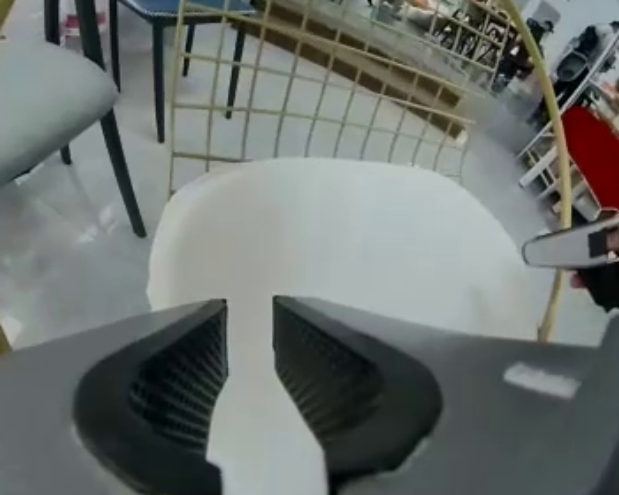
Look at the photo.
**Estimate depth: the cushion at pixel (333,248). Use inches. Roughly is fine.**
Looks like 10in.

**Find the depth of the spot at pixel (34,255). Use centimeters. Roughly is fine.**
Roughly 42cm.

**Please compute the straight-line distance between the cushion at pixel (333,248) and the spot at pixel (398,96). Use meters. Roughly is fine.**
About 1.75m apart.

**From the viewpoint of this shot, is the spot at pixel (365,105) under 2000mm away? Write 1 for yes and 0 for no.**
1

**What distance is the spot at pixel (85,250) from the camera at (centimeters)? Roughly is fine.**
Close to 49cm.

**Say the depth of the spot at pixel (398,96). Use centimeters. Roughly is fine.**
Around 158cm.

